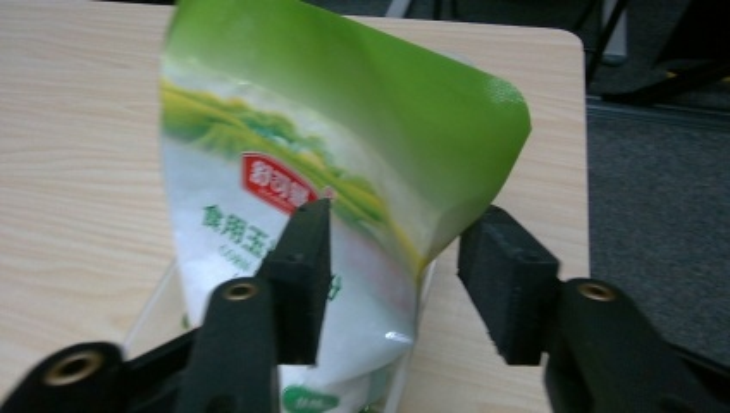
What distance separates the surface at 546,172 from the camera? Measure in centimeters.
28.0 centimeters
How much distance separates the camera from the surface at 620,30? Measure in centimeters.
120.9 centimeters
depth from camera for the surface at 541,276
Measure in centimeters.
7.1 centimeters
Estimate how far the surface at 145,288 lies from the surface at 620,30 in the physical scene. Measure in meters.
1.507 meters
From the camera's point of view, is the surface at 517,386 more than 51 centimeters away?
no
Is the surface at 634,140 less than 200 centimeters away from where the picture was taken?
yes
